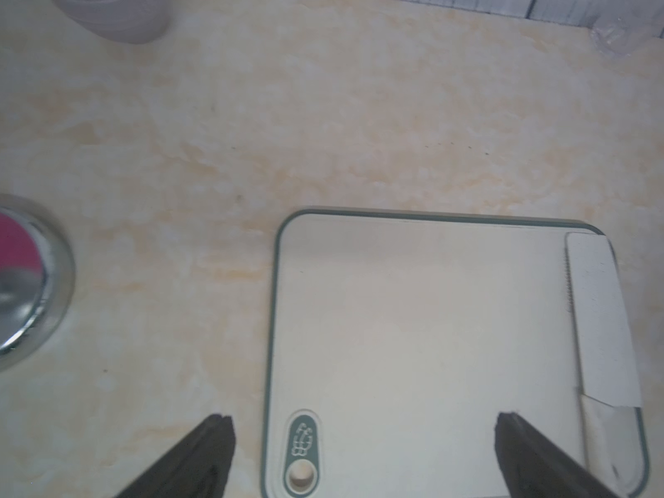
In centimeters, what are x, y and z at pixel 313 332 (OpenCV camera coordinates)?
(-1.7, 7.8, 27.7)

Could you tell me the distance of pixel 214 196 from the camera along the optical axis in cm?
30.4

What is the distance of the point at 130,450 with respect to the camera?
0.250m

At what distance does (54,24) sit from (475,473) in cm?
62.9

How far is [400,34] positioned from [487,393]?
1.387 ft

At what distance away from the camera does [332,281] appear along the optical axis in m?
0.290

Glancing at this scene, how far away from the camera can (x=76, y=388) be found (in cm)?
25.8

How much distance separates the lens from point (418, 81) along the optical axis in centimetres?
35.6

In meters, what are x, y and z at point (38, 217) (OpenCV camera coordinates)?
(-0.283, -0.029, 0.289)

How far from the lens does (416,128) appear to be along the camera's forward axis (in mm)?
341

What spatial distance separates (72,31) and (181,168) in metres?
0.198

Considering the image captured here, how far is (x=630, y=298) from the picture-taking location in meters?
0.312

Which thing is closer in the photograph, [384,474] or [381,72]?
[384,474]

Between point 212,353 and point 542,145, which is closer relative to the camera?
point 212,353

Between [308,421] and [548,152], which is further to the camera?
[548,152]

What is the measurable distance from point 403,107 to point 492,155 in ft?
0.412

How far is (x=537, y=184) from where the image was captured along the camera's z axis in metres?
0.336

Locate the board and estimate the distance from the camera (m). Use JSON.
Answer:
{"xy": [421, 345], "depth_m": 0.280}

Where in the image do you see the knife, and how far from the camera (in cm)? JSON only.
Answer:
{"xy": [598, 314], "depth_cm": 30.1}
